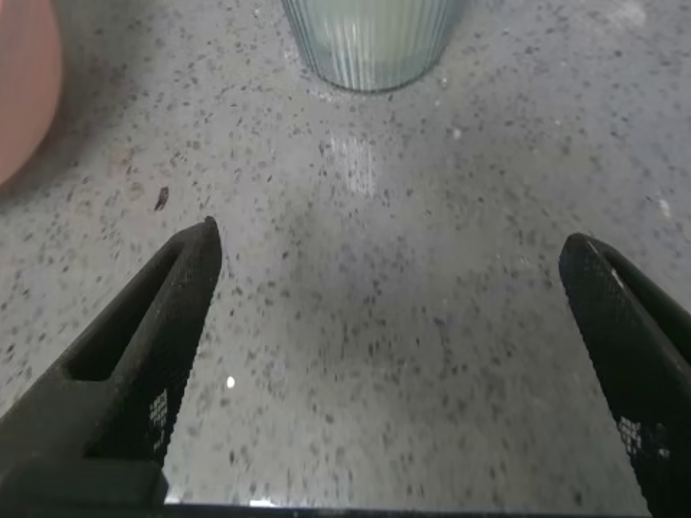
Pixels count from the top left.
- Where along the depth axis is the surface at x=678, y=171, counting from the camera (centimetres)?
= 19.2
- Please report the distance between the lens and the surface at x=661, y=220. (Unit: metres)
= 0.187
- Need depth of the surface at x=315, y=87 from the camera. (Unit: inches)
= 8.3
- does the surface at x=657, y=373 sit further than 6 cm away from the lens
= Yep.
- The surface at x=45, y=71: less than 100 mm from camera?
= Nope.
